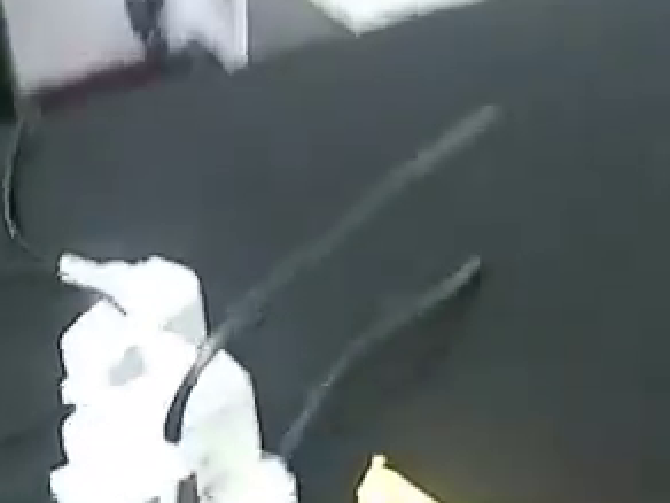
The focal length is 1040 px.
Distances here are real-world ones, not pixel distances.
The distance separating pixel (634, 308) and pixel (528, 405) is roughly 61 mm.
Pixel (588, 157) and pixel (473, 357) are 129 mm apart.
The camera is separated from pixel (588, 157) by 436 mm.
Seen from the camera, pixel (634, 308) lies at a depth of 363 mm.
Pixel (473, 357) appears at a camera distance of 344 mm.
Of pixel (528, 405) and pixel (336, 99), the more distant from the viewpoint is pixel (336, 99).
